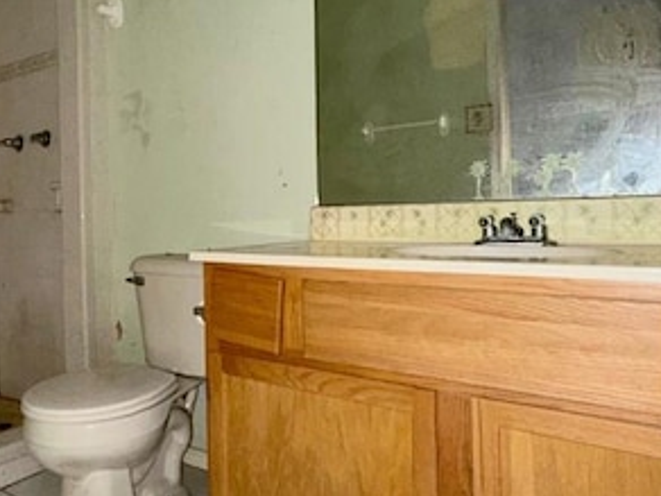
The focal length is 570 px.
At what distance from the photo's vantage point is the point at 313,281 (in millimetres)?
1130

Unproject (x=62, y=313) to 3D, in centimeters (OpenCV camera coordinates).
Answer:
(-113, 27, 224)

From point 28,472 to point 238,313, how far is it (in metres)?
1.24

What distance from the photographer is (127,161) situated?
201 centimetres

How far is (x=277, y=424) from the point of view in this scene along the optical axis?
1.19m

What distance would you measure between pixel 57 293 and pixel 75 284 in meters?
0.33

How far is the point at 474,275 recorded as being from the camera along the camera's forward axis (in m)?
0.98

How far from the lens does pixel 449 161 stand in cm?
151

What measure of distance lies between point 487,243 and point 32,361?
2.00m

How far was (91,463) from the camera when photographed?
138 centimetres

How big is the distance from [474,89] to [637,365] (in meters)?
0.80

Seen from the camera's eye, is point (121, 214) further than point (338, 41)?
Yes

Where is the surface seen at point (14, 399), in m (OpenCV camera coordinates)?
(-1.44, 0.68, 2.41)

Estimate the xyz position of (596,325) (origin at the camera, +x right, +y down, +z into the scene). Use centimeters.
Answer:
(36, 10, 91)

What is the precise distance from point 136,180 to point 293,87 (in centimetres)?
71

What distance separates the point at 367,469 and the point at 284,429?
18cm

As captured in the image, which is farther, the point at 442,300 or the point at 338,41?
the point at 338,41

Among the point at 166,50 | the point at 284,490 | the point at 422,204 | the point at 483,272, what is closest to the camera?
the point at 483,272

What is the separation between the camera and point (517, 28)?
1.42 metres

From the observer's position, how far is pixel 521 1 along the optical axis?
1409mm

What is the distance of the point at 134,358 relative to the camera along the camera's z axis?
6.61ft

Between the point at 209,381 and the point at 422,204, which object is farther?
the point at 422,204

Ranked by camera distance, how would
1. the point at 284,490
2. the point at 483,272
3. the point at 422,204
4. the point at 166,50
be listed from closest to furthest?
1. the point at 483,272
2. the point at 284,490
3. the point at 422,204
4. the point at 166,50
